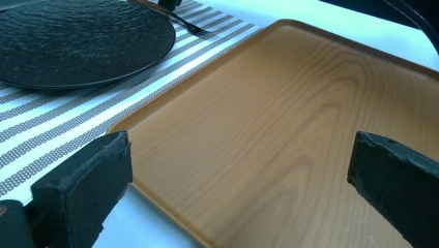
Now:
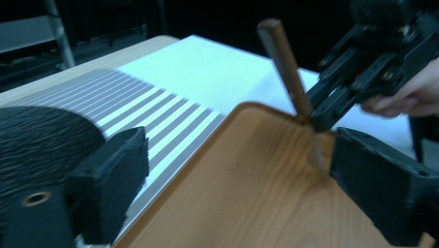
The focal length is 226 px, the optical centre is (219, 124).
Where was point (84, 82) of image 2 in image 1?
out of view
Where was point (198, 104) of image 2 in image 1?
[240, 20]
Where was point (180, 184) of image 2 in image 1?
[228, 62]
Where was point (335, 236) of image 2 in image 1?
[356, 107]
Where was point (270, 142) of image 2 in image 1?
[305, 49]
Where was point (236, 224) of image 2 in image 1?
[273, 89]
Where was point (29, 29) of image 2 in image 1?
out of view
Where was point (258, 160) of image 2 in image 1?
[293, 58]
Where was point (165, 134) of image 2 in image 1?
[214, 35]
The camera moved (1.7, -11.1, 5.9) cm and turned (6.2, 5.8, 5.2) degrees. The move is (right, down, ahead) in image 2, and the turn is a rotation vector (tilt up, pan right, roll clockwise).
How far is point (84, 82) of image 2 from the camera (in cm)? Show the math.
Same point in image 1: out of view, so can't triangulate
Estimated depth ≈ 37.1 cm
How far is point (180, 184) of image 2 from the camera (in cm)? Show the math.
Same point in image 1: (228, 62)
Lens distortion: small
With the camera's turn undone = (228, 62) rotated by (-6.2, -5.8, -5.2) degrees = (201, 88)
Disparity in y = 88 − 184 = -96 px
Pixels from centre = 88 − 124 = -36 px
Depth = (focal length × move down − pixels from centre × move ahead) ÷ disparity = (226 × (-11.1) − (-36) × 5.9) ÷ (-96) = (-2508.6 − (-212.4)) ÷ (-96) = -2296.2 ÷ (-96) = 23.9 cm
